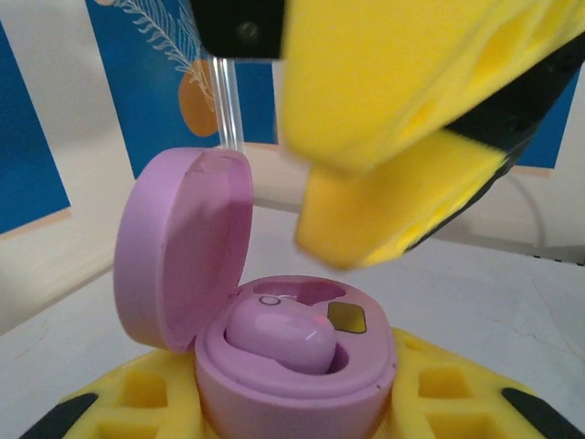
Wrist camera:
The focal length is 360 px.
**With the earbud at [277, 328] as the goal, is the required motion of the lilac charging case at [184, 235] to the left or to the right in the image?**
right

**For reaching the lilac charging case at [184, 235], does the earbud at [277, 328] go up or down in the picture?**
up

